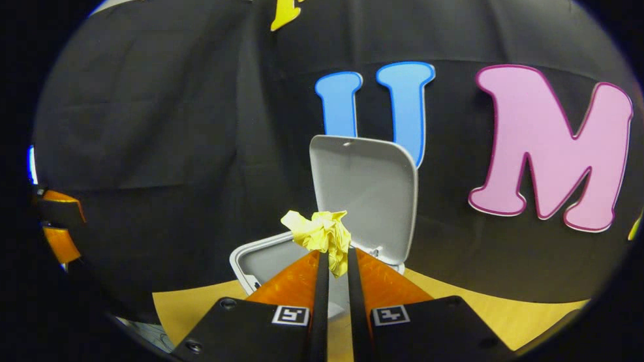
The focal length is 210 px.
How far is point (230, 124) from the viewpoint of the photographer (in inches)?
30.06

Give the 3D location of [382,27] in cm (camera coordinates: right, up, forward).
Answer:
(13.5, 40.1, 34.2)

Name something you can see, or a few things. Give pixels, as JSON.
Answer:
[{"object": "paper", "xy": [322, 233]}]

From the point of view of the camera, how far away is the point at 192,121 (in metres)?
0.657

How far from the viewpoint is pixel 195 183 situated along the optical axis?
29.52 inches

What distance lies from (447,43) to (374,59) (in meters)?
0.185

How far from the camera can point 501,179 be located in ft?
0.908

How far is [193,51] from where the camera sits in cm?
54.1

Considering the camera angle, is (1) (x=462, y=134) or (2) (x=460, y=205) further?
(2) (x=460, y=205)

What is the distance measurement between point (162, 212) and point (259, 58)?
0.889 meters

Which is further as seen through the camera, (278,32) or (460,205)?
(278,32)

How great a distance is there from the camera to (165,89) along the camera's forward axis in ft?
1.912

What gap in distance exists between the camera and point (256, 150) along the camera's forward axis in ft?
2.653

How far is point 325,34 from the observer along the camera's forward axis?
475 millimetres

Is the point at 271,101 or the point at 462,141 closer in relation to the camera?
the point at 462,141

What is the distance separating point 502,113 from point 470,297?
547mm

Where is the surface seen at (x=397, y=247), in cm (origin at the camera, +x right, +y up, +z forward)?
(9.8, -10.2, 25.2)

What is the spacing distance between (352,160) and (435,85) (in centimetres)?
26.1
